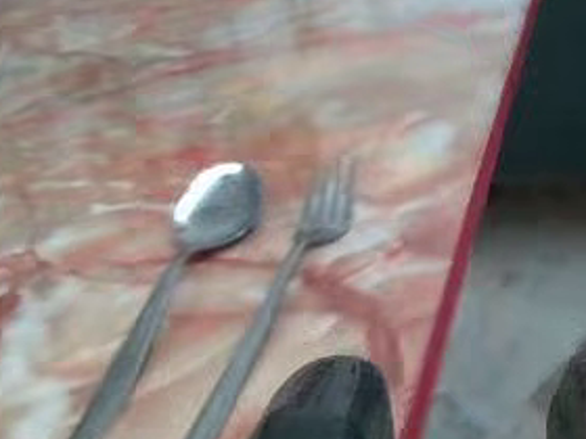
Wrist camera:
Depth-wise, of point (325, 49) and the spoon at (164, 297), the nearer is the spoon at (164, 297).
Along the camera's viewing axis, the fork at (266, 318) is 29 centimetres out.
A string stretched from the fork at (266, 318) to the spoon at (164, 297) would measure 5 centimetres.
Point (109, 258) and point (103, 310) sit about 4 centimetres from each other.
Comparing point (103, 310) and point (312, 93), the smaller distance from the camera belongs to point (103, 310).
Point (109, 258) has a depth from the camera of 36 centimetres.
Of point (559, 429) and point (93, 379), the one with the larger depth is point (93, 379).
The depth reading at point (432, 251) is 32 centimetres.
